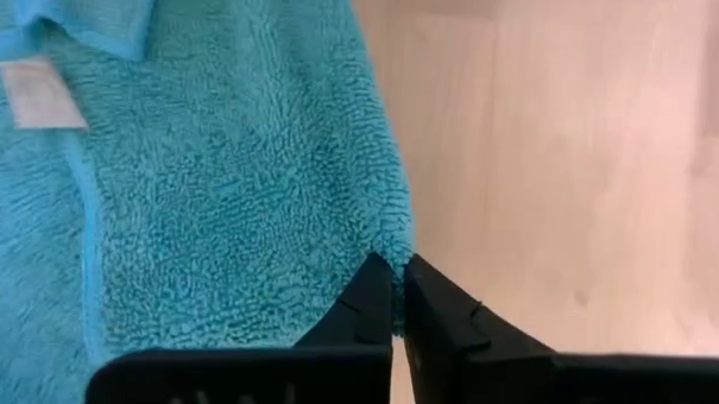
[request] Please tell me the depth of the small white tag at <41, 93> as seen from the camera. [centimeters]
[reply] 12.8 cm.
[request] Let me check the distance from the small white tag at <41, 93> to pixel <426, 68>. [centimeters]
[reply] 13.5 cm.
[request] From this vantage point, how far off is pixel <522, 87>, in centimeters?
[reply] 15.1 cm.
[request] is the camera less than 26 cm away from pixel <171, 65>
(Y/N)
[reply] Y.
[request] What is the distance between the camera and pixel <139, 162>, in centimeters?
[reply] 13.2 cm.
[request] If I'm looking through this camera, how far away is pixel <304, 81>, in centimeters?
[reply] 13.0 cm.
